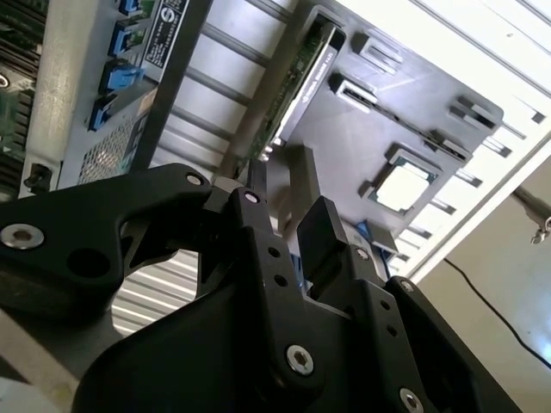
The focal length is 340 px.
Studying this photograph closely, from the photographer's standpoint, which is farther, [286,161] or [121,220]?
[286,161]

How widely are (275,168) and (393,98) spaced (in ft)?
0.419

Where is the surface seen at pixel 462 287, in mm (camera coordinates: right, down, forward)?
(921, 401, 1654)

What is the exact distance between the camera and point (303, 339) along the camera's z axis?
6.6cm

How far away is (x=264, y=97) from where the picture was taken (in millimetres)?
310

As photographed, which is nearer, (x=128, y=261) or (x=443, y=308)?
(x=128, y=261)

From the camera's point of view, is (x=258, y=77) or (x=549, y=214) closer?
(x=258, y=77)

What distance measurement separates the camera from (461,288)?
165.6cm

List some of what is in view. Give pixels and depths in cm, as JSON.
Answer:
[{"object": "holder", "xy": [343, 146], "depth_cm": 33.3}]

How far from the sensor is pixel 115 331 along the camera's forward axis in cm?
6.6

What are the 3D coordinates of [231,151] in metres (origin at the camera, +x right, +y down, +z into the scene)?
(-0.043, -0.054, 0.340)

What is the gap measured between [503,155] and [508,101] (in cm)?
5.5

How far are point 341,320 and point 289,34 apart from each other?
0.262 metres

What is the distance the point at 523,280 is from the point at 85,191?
6.704 feet

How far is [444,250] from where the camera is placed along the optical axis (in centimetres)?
40.9

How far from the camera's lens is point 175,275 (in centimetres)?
43.5

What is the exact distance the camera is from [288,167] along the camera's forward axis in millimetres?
345

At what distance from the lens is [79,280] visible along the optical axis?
0.199ft
